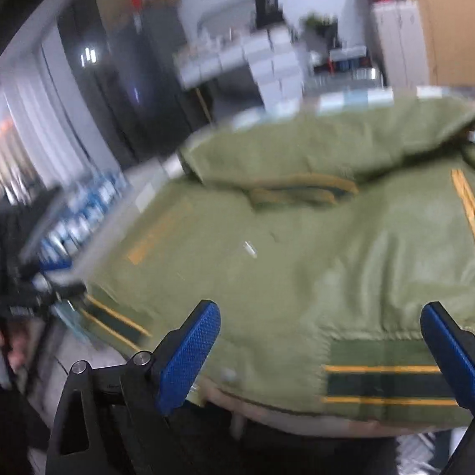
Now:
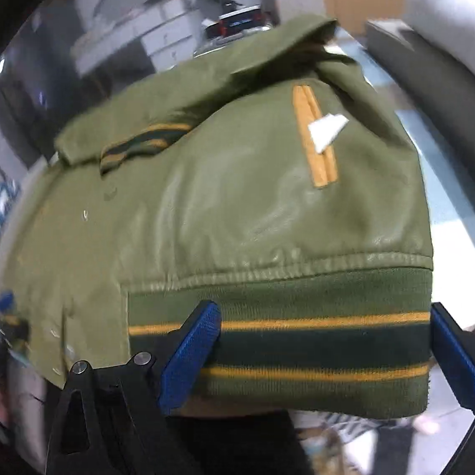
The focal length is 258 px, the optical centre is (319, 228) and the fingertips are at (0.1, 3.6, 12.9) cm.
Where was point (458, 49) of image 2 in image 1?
out of view
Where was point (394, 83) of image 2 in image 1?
out of view
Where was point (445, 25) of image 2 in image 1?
out of view
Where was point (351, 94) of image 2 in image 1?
out of view
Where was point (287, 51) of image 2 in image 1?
[448, 138]
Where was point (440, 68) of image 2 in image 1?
out of view
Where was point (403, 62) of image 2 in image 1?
out of view
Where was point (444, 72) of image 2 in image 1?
out of view
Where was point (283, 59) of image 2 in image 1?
[443, 144]
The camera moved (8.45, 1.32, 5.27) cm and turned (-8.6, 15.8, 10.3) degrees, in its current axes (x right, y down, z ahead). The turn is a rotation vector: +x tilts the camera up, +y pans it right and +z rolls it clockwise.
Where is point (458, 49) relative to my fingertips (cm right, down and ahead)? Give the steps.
Same point in image 1: out of view, so can't triangulate
Depth ~ 13.7 cm
Right of the camera ~ 10.4 cm
Down from the camera ~ -13.5 cm
Offset = (right, down, depth) - fingertips = (10.4, -13.5, 13.7) - (0.1, 3.6, 12.9) = (10.3, -17.1, 0.8) cm
Would the fingertips close on that exact spot? no
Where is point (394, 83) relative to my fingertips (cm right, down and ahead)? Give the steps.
Same point in image 1: out of view, so can't triangulate
Depth ~ 24.7 cm
Right of the camera ~ 8.5 cm
Down from the camera ~ -16.2 cm
Offset = (right, down, depth) - fingertips = (8.5, -16.2, 24.7) - (0.1, 3.6, 12.9) = (8.4, -19.8, 11.8) cm
Would the fingertips close on that exact spot? no
